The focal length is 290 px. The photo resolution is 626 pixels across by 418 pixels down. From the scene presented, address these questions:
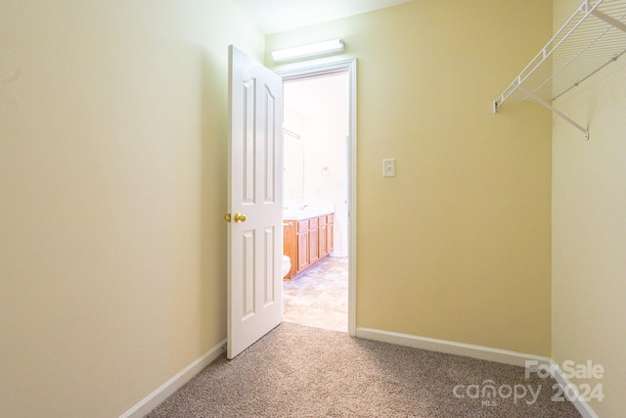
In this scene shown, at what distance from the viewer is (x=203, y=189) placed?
1.80 metres

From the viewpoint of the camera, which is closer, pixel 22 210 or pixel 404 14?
pixel 22 210

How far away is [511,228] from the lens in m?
1.83

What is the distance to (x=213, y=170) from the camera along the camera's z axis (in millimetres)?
1890

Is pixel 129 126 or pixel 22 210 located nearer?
pixel 22 210

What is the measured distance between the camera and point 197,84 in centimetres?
172

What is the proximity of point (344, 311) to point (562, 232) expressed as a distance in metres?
1.77

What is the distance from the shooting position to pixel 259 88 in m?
2.07

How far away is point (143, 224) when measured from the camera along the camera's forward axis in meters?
1.39

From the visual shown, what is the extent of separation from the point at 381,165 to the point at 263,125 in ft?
2.99

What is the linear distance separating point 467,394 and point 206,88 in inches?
90.4

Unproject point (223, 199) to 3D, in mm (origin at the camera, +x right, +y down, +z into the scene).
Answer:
(-610, -67, 1982)

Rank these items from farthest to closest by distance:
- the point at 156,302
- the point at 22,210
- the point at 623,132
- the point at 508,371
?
1. the point at 508,371
2. the point at 156,302
3. the point at 623,132
4. the point at 22,210

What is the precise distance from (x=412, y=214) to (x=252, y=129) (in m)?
1.25

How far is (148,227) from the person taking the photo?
1.42 m

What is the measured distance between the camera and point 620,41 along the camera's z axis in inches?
43.4

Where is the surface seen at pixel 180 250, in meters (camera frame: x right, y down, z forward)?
(-0.74, 0.23, 1.62)

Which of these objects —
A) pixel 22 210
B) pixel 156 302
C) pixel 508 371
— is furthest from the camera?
pixel 508 371

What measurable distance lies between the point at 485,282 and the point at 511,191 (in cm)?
60

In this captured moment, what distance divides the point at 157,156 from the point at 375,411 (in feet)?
5.48

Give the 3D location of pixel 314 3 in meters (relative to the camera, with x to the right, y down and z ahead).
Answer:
(0.01, -1.42, 2.01)

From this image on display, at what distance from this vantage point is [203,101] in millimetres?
1781

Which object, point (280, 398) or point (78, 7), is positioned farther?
point (280, 398)
